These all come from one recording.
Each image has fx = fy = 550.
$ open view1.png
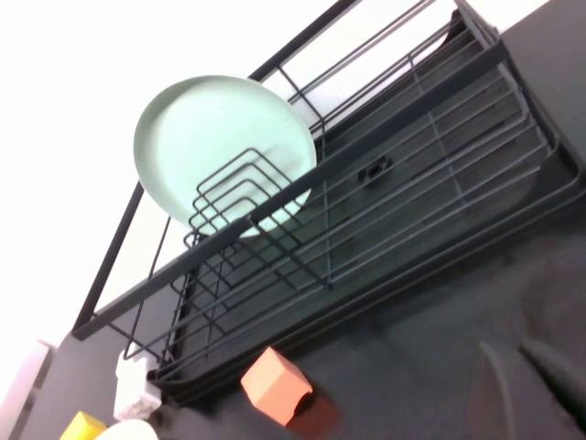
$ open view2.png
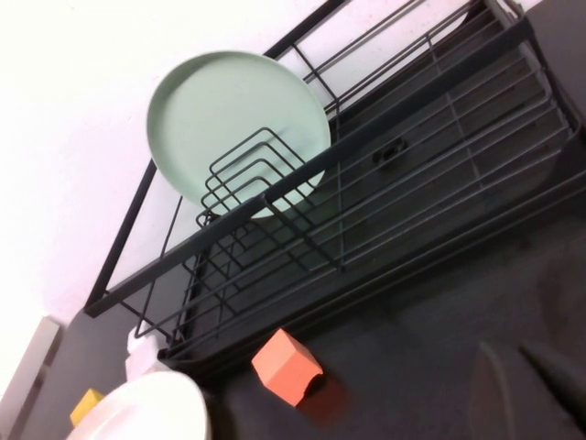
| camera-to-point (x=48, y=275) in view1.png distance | 831 millimeters |
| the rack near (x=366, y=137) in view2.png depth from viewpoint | 392 millimeters |
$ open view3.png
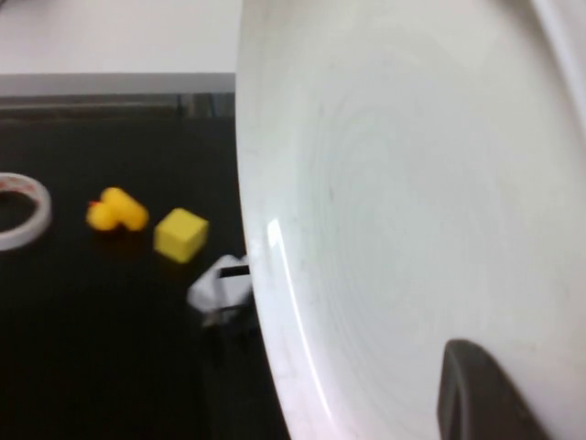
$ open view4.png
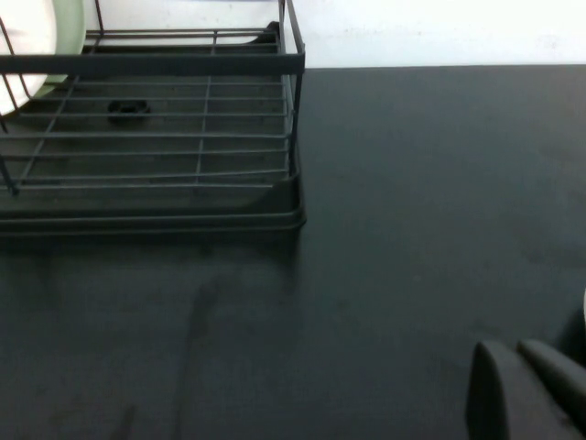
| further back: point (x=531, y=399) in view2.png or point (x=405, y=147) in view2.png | point (x=405, y=147) in view2.png |
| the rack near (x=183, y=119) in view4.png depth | 534 millimeters |
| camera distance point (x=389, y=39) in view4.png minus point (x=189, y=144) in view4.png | 173 millimeters |
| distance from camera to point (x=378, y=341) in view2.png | 424 millimeters |
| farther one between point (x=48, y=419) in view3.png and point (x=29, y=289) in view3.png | point (x=29, y=289) in view3.png |
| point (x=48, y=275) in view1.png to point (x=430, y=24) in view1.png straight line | 636 millimeters |
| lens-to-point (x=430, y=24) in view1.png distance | 683 millimeters |
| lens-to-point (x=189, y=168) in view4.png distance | 470 millimeters |
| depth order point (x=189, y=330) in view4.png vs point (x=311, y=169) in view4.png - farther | point (x=311, y=169) in view4.png |
